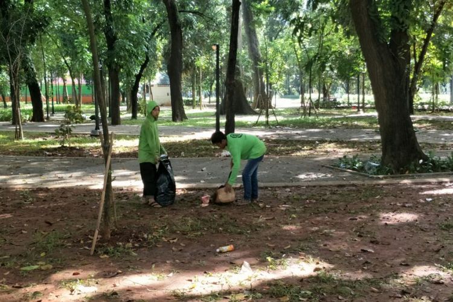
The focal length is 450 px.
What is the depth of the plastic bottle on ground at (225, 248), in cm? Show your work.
Edge pixels: (215, 251), (234, 247)
True size ~ 20.0 cm
Size in the image = sqrt((234 - 215)**2 + (251 - 247)**2) = 19 px
Depth = focal length * true size / size in the image = 450 * 20.0 / 19 = 473.7 cm
